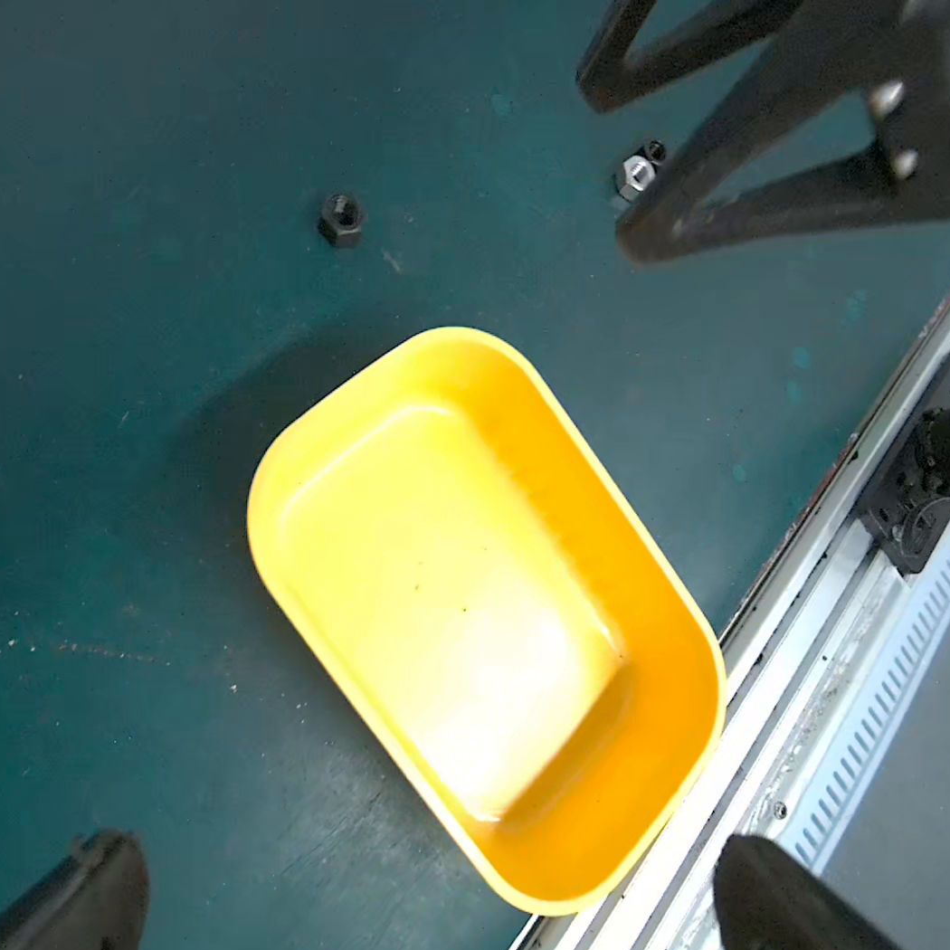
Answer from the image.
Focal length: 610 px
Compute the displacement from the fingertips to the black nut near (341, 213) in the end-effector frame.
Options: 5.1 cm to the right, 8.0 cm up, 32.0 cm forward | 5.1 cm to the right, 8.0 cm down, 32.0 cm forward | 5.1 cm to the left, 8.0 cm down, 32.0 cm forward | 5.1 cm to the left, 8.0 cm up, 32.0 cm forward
5.1 cm to the left, 8.0 cm up, 32.0 cm forward
